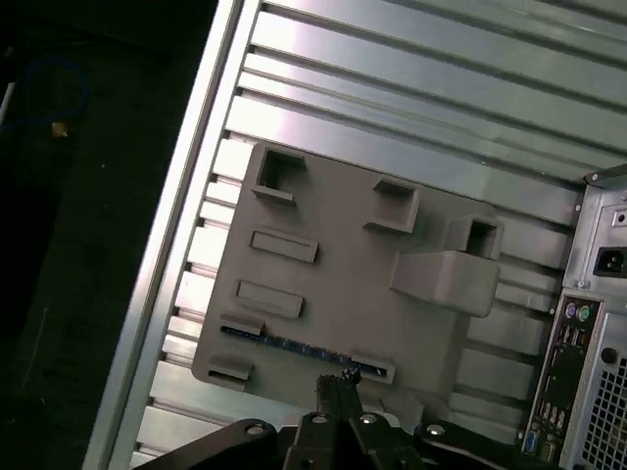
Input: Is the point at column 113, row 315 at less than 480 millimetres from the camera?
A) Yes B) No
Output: B
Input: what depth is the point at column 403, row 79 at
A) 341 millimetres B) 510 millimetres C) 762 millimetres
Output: A
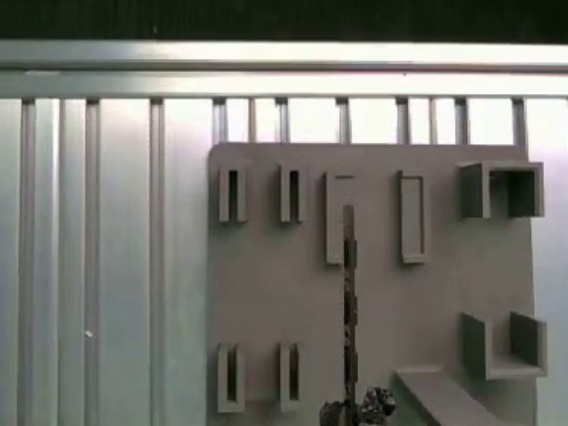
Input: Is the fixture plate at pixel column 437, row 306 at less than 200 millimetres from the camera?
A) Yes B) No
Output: B
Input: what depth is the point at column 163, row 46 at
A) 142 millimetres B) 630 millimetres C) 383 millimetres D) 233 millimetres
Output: C
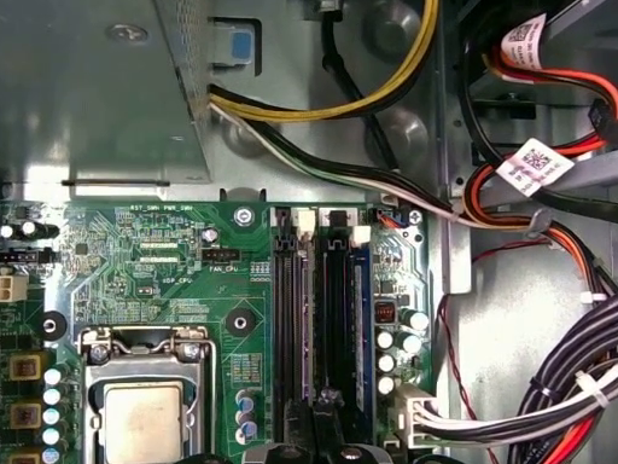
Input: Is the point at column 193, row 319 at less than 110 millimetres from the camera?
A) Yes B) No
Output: B
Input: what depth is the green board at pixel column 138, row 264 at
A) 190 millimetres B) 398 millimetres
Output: A
